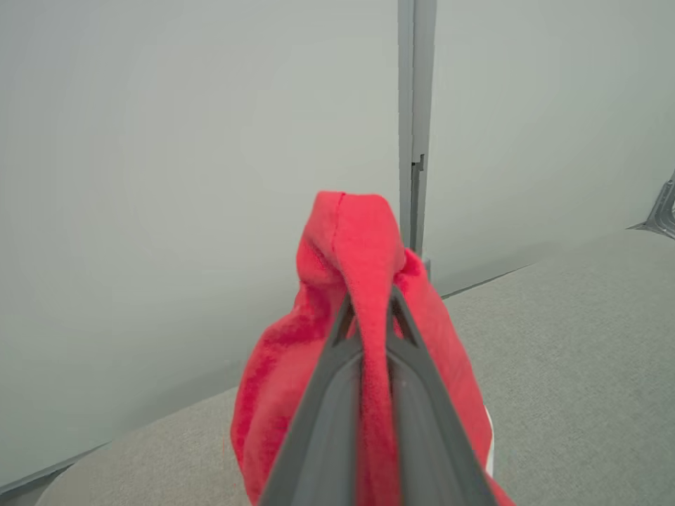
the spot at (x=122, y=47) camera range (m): 0.333
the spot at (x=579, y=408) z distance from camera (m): 0.359
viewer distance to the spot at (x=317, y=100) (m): 0.415
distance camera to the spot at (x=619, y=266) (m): 0.566
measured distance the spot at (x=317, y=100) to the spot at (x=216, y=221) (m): 0.192
